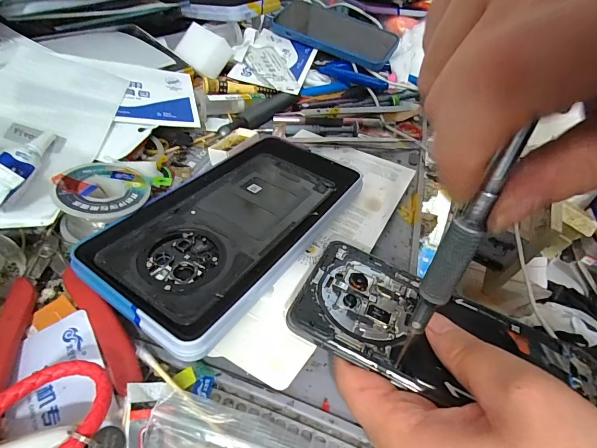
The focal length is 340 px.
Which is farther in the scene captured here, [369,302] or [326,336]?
[369,302]

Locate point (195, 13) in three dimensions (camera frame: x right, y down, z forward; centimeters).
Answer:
(-13.3, -27.1, 45.1)

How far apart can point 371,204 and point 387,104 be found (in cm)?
19.7

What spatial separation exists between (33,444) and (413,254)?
8.84 inches

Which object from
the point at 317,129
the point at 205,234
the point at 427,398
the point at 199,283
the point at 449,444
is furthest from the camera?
the point at 317,129

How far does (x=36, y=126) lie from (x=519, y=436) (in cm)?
33.3

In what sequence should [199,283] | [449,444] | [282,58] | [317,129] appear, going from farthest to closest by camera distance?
[282,58]
[317,129]
[199,283]
[449,444]

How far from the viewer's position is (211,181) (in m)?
0.253

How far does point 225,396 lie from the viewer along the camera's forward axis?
16.2cm

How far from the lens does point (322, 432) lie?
15.7 cm

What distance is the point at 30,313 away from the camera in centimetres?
17.6

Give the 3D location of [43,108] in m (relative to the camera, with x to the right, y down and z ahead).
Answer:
(-0.196, -0.088, 0.264)

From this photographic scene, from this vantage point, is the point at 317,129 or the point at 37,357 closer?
the point at 37,357

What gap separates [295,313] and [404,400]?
0.202ft

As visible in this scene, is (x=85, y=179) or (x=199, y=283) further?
(x=85, y=179)

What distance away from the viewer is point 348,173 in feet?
0.902

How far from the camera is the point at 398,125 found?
1.275ft

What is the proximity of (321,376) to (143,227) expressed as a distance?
136mm

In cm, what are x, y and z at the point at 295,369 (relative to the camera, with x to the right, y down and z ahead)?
(-0.1, 7.1, 16.6)

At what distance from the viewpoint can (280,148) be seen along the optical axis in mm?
298

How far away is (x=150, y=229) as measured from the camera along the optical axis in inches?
8.23

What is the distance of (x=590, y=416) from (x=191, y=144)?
315 mm

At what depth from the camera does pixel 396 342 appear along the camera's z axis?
6.72 inches
